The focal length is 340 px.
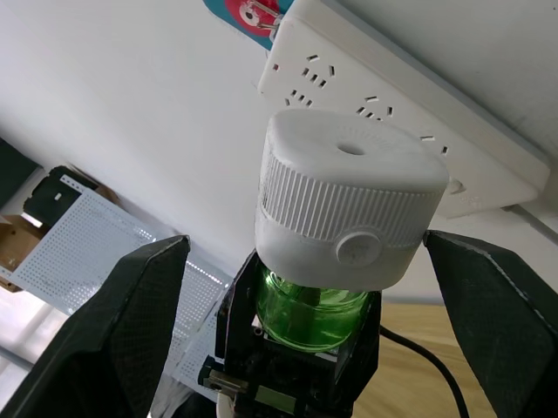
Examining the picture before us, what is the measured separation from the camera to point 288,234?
9.2 cm

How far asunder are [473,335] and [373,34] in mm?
156

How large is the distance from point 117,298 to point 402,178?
0.07 m

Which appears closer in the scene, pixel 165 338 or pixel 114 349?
pixel 114 349

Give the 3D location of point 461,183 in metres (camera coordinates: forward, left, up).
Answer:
(0.204, -0.110, 0.016)

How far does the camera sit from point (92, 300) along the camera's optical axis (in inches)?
2.64

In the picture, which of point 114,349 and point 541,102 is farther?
point 541,102

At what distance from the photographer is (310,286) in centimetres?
9.8

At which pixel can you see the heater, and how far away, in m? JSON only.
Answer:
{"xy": [349, 200], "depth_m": 0.081}

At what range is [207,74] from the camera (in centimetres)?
32.6

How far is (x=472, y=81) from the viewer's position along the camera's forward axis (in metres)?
0.18

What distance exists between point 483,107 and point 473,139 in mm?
27

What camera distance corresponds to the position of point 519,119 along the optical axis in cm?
18.4

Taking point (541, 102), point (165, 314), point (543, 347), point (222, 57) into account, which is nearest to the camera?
point (543, 347)

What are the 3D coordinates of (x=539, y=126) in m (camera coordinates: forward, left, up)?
(0.181, -0.140, 0.045)

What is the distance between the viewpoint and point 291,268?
0.314 feet

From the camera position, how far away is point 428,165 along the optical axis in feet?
0.31

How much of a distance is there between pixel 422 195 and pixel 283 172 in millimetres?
37
